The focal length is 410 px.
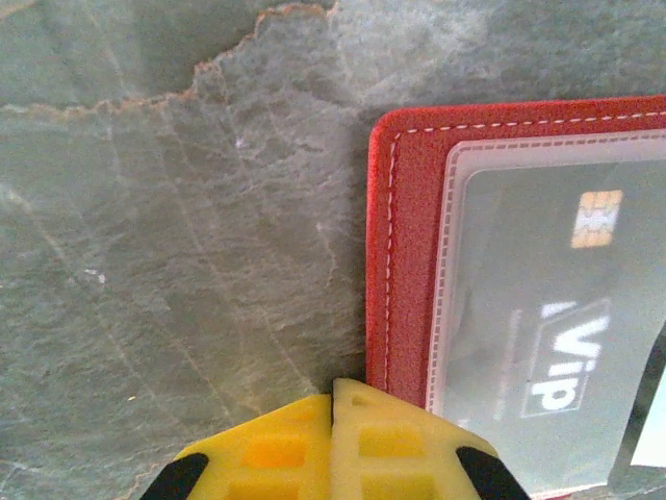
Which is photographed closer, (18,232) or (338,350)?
(18,232)

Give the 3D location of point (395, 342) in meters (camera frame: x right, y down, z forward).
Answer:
(0.014, 0.019, 0.083)

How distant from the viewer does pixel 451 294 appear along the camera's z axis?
8.1cm

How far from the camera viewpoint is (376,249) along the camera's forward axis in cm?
7.6

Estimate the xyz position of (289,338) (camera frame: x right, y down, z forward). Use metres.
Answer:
(-0.008, 0.018, 0.085)

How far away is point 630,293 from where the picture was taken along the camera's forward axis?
8.7 centimetres

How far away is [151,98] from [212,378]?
0.055m

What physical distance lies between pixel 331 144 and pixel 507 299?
4.7 centimetres

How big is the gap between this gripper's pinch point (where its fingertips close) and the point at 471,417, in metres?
0.032

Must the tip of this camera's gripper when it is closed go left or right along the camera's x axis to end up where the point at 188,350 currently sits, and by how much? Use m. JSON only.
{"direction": "left", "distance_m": 0.029}

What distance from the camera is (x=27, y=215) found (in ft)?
0.215

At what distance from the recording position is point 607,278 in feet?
0.279

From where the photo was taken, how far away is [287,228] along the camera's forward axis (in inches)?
2.96

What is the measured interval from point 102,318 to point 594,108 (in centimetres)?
9.7

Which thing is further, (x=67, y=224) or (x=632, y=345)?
(x=632, y=345)

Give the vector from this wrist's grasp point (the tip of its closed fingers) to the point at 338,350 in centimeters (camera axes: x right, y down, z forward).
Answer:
(0.1, -1.3, -0.5)

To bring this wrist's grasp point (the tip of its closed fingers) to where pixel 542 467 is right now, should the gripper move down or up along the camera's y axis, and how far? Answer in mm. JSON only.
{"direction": "down", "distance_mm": 21}

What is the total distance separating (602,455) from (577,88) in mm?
92

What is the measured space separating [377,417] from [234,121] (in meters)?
0.057

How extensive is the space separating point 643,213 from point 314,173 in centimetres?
6.6

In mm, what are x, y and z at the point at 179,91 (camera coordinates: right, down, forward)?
(-23, -25, 63)

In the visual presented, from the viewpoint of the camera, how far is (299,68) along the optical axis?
0.065 meters

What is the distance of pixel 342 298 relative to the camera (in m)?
0.083

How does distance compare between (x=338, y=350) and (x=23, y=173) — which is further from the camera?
(x=338, y=350)

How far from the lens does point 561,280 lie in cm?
8.3
